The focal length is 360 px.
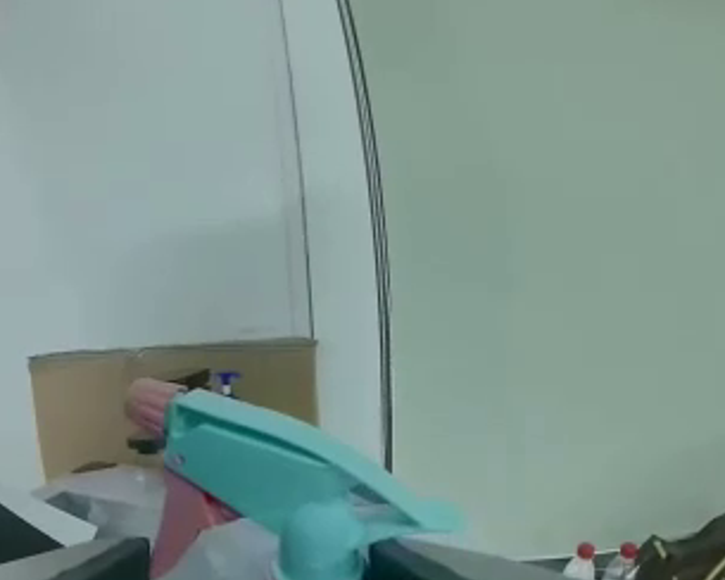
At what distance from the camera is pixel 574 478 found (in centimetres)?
68.0

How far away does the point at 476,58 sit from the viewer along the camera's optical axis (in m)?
0.757

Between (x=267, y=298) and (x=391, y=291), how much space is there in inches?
10.68

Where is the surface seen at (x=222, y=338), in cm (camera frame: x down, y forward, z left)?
(7.2, 52.3, 21.4)

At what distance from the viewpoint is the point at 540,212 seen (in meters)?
0.724

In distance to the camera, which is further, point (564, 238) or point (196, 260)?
point (564, 238)

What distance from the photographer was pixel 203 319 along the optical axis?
1.735 feet

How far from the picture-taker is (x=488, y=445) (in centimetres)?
68.9

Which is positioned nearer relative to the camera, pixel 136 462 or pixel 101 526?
pixel 101 526

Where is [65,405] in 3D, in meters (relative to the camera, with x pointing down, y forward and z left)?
(0.204, 0.502, 0.554)

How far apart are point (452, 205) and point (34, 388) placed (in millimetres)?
926

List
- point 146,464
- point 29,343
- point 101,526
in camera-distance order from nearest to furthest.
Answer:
point 101,526 < point 146,464 < point 29,343

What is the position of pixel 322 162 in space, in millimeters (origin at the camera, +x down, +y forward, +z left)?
(-185, 525, 53)

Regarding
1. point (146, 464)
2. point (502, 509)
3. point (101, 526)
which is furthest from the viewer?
point (502, 509)

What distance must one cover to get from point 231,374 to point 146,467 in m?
0.279

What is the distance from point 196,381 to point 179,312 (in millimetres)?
178

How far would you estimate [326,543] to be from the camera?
80mm

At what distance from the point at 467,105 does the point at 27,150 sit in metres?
0.955

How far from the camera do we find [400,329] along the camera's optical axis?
2.331 feet

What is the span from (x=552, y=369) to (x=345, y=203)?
51.2 cm

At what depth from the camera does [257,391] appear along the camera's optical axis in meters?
0.479

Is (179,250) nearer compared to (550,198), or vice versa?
(179,250)

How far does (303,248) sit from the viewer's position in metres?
0.527
